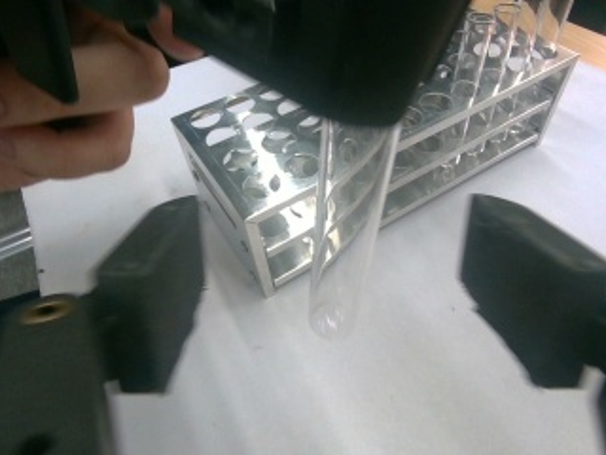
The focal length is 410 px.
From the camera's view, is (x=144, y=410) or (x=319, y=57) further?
(x=144, y=410)

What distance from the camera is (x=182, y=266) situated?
0.086 metres

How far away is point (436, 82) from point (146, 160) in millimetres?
233

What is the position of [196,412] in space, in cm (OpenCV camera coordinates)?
(-5.5, 9.5, 21.1)

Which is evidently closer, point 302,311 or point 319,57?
point 319,57

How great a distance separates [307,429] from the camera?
201 millimetres

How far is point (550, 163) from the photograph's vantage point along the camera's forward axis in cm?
30.4

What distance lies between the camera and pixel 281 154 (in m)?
0.223

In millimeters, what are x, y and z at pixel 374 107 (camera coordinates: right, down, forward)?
(11, -18, 62)

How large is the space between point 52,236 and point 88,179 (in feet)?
0.192

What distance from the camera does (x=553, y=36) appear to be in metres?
0.263

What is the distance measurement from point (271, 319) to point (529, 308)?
0.176m

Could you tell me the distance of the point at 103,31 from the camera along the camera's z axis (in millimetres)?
129

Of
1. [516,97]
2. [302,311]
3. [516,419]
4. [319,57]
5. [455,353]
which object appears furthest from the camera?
[516,97]

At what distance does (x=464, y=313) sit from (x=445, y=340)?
0.068ft

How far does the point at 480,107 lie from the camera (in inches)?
9.52

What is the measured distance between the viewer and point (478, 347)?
220 mm

